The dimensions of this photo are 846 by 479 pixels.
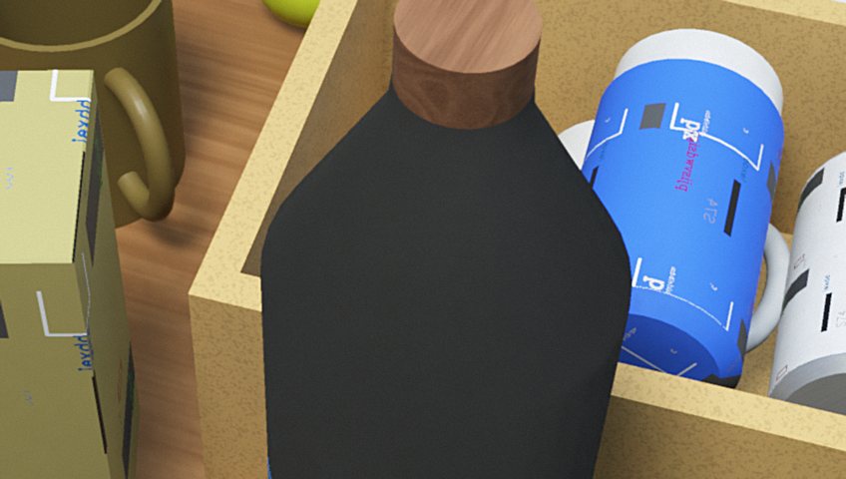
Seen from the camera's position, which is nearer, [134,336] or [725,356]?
[725,356]

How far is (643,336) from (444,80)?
0.715 ft

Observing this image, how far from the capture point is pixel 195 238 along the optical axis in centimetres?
71.8

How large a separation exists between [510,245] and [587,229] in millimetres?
26

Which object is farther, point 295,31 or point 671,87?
point 295,31

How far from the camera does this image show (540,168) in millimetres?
373

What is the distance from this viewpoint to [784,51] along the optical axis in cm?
65.7

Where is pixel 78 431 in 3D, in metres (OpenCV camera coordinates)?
(-0.107, 0.059, 0.540)

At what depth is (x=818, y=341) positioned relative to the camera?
571 mm

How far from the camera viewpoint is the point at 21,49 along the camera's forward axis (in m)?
0.64

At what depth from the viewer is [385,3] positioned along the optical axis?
692 mm

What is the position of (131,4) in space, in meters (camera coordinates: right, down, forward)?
(-0.120, -0.097, 0.720)

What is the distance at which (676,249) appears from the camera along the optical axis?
0.55 metres

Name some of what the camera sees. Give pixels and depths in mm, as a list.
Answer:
- jar [689, 195]: 562 mm

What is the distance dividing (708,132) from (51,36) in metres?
0.30

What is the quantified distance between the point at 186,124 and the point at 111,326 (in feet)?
0.68

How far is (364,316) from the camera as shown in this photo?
38.0 centimetres

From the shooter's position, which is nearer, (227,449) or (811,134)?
(227,449)
